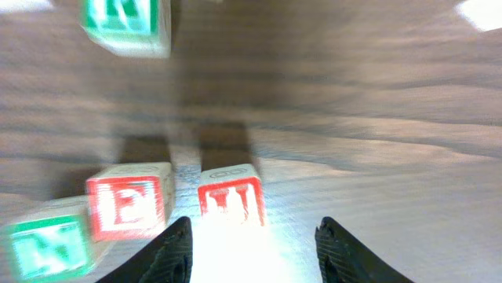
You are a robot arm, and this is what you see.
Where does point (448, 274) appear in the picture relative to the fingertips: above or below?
below
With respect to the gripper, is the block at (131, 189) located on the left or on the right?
left
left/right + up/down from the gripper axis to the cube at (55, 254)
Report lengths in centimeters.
left 8.9, down 2.4
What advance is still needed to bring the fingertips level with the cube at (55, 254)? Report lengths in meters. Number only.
0.009
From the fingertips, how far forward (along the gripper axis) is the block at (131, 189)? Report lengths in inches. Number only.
0.9
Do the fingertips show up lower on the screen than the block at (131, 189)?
yes
